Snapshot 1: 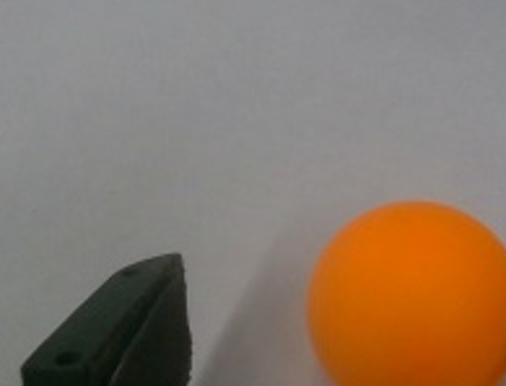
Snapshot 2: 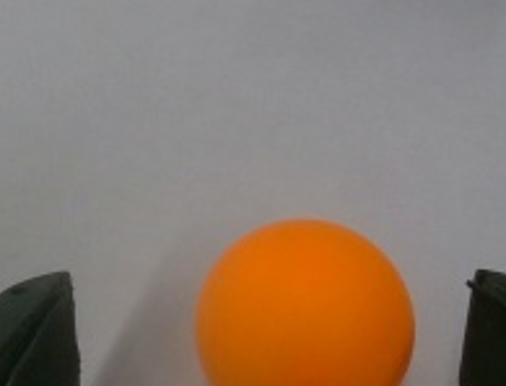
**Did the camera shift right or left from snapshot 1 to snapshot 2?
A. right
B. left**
A. right

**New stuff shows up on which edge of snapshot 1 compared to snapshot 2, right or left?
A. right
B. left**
B. left

